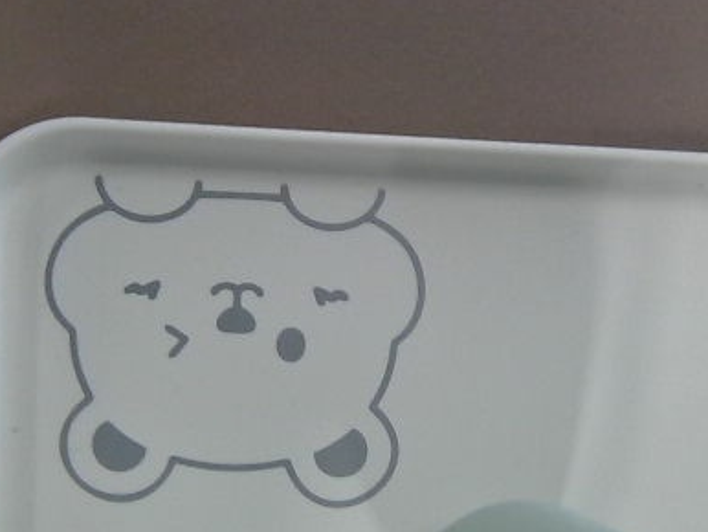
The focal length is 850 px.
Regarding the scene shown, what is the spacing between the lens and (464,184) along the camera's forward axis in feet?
0.773

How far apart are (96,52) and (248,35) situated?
4.1 centimetres

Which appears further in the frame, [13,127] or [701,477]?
[701,477]

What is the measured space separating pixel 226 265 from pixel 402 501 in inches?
3.30

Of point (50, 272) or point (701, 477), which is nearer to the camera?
point (50, 272)

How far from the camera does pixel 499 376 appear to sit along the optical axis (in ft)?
0.791

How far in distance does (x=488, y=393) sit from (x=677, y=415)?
2.19 inches

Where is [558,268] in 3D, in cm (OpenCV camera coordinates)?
(5.7, 0.1, 24.0)

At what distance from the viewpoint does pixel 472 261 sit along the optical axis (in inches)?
9.36

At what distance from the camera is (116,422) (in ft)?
0.760

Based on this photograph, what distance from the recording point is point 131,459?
23.3 cm

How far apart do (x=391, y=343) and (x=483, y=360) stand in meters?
0.027

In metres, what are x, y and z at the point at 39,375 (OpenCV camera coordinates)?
(-0.086, 0.030, 0.228)

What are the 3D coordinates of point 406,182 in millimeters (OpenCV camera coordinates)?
(14, -23, 234)

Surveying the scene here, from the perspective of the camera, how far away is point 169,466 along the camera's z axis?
0.234 meters

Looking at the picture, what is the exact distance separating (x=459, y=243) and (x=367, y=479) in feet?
0.235

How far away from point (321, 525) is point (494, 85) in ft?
0.435

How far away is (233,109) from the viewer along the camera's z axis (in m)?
0.230

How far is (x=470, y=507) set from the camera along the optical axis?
0.243m

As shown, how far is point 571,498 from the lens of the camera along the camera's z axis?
0.804 ft
